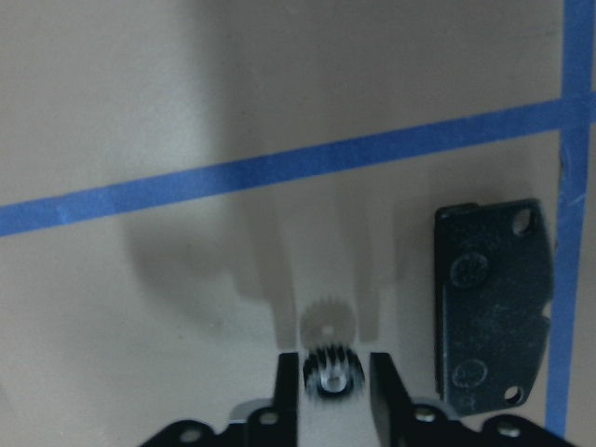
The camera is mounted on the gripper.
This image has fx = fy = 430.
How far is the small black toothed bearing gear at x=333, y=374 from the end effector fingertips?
3 mm
